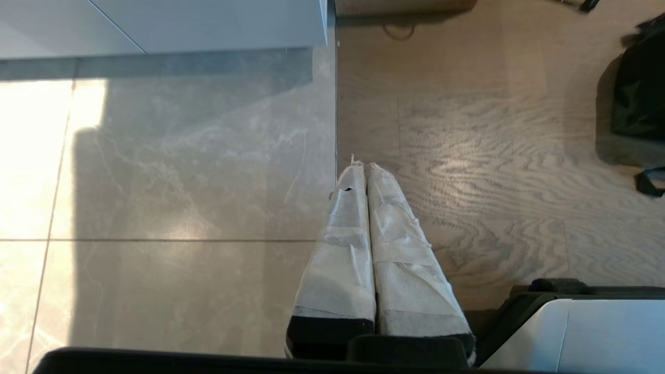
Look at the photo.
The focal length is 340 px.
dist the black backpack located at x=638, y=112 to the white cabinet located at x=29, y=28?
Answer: 107.5 centimetres.
